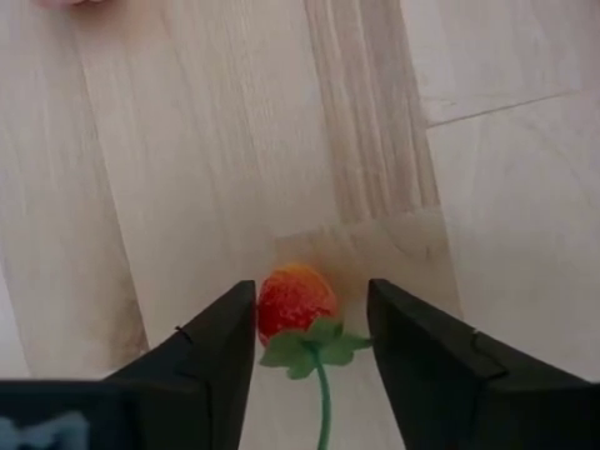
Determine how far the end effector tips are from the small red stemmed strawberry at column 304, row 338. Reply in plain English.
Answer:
approx 0.5 in
